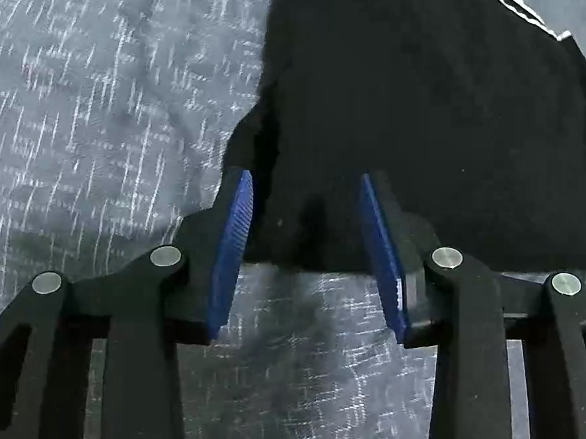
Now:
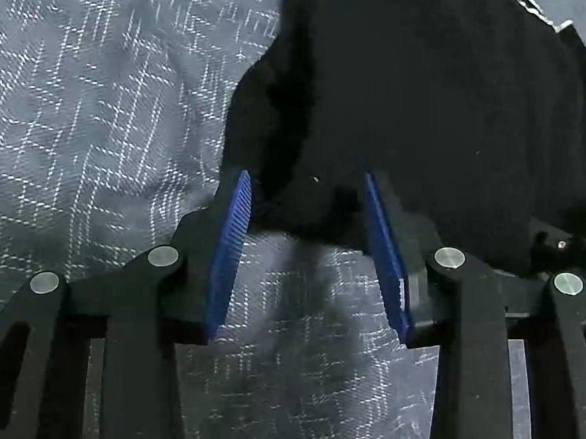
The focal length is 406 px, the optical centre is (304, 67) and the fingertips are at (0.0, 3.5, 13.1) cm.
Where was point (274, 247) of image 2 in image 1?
[265, 277]
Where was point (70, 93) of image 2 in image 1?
[85, 157]
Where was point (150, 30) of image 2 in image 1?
[150, 95]
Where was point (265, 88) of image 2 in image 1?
[254, 137]
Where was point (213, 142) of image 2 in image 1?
[212, 187]
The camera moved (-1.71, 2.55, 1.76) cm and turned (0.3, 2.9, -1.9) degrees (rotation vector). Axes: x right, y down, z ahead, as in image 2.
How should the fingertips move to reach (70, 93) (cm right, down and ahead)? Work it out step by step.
Same point in image 1: (85, 157)
Lens distortion: too large to triangulate
Estimated depth ≈ 12.2 cm
Right of the camera ≈ -8.0 cm
Down from the camera ≈ 0.9 cm
From the fingertips = (right, down, depth) − fingertips = (-8.0, 0.9, 12.2) − (0.0, 3.5, 13.1) = (-8.0, -2.6, -0.9) cm
Between the fingers? no
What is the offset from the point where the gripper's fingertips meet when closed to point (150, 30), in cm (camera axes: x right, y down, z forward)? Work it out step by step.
Same point in image 1: (150, 95)
Lens distortion: small
With the camera's turn undone = (150, 95) rotated by (-0.3, -2.9, 1.9) degrees = (125, 92)
Parallax in y = 92 − 30 = 62 px
Pixels from centre = 92 − 67 = 25 px
Depth = (focal length × move down − pixels from centre × move ahead) ÷ parallax = (406 × 2.55 − 25 × 1.76) ÷ 62 = (1035.3 − 44) ÷ 62 = 991.3 ÷ 62 = 16.0 cm
Right of the camera ≈ -6.4 cm
Down from the camera ≈ -1.5 cm
From the fingertips = (right, down, depth) − fingertips = (-6.4, -1.5, 16.0) − (0.0, 3.5, 13.1) = (-6.4, -5.0, 2.9) cm
Between the fingers? no
